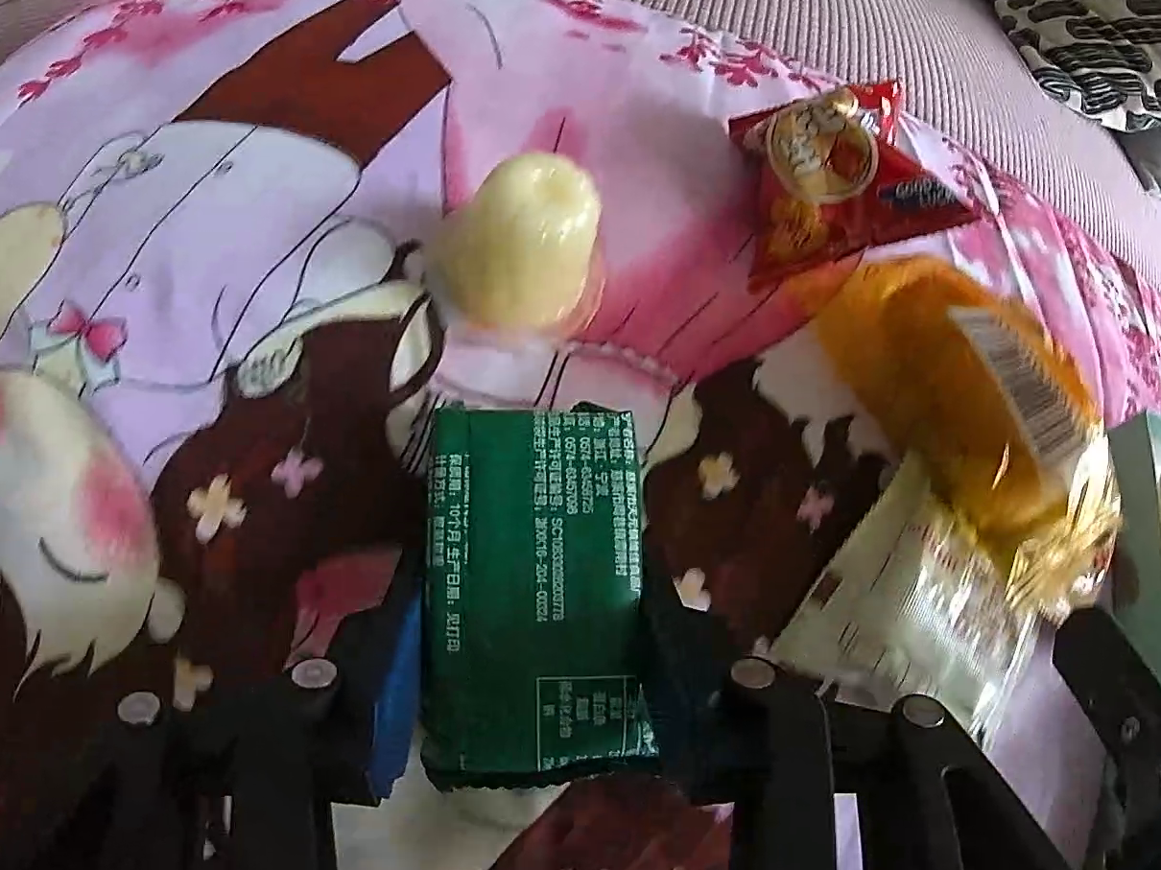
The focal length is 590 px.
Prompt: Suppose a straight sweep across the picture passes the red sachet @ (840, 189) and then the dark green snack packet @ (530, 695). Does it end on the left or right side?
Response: left

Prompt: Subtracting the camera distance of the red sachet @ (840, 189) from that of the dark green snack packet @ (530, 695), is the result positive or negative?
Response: negative

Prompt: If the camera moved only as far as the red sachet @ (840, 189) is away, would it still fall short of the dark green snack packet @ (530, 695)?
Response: no

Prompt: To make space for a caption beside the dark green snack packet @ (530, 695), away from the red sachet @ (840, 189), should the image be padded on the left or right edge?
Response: left

